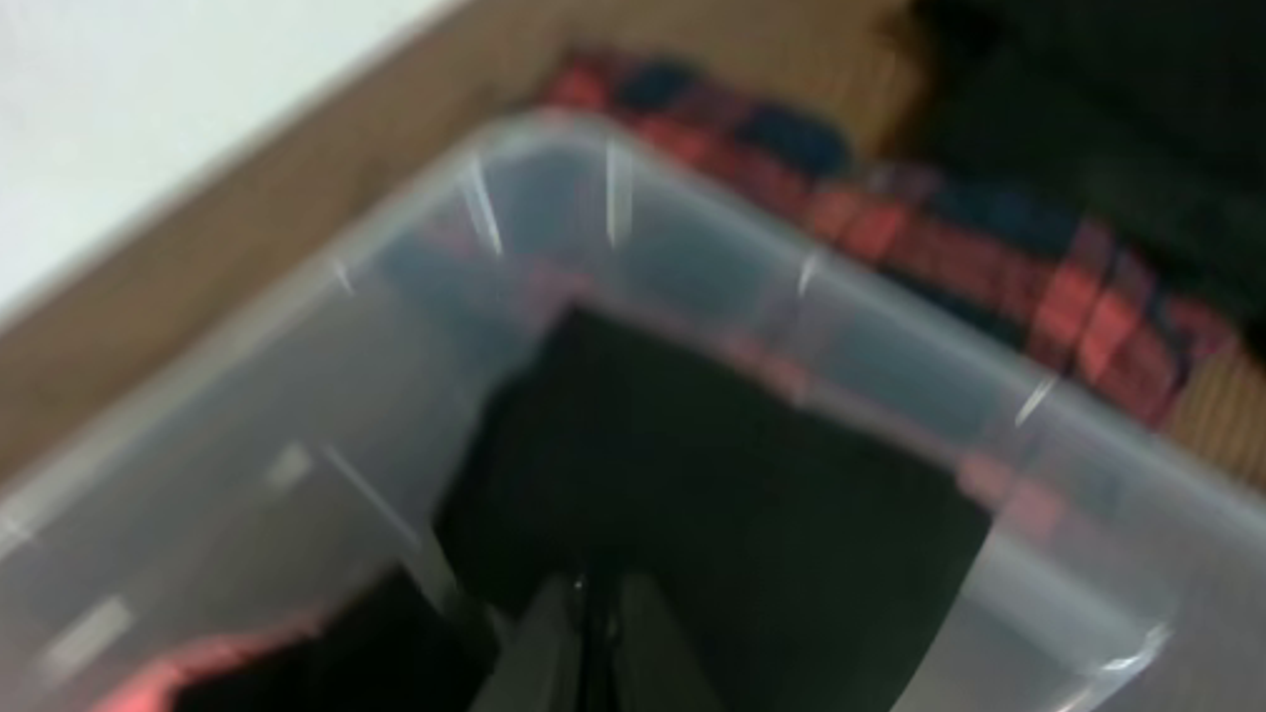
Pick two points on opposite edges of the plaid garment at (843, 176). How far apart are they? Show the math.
Physical size ≈ 24.5 cm
Opposite edges: (607, 51), (1197, 363)
Size in pixels = √((1197 - 607)² + (363 - 51)²) = 667 px
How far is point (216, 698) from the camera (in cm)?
18.5
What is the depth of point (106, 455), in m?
0.165
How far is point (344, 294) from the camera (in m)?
0.187
